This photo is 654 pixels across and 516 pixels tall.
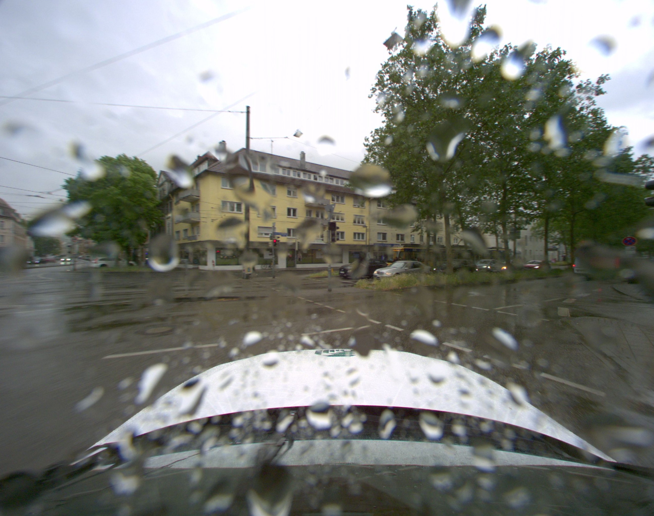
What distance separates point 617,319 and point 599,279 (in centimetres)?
1873

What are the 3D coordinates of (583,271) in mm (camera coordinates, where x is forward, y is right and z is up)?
(19632, 20188, -1216)

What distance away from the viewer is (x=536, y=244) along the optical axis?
67.7m

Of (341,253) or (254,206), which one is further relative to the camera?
(341,253)

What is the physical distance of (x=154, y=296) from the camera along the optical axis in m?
8.24

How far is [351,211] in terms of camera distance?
38.4 meters

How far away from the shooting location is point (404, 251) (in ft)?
97.4

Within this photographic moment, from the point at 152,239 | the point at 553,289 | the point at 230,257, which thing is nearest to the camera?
the point at 553,289

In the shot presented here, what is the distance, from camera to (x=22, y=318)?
605cm

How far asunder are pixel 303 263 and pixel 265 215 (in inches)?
319

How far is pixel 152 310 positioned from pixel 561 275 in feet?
97.1

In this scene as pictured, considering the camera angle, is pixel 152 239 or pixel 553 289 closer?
pixel 553 289

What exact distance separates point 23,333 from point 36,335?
348mm

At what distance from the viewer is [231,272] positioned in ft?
79.3

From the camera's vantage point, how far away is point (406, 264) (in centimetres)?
1635

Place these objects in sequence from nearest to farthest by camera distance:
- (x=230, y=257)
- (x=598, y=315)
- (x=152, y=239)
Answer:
(x=598, y=315), (x=230, y=257), (x=152, y=239)

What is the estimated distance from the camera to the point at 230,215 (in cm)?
2914

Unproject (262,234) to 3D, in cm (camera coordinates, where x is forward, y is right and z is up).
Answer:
(3129, -883, 279)

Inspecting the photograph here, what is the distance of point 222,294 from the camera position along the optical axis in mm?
9519

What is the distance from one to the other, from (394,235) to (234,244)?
88.3 feet

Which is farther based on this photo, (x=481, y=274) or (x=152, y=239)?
(x=152, y=239)

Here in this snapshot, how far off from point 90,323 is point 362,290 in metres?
9.42

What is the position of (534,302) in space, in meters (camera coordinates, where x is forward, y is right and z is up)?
(8.48, 7.02, -1.58)
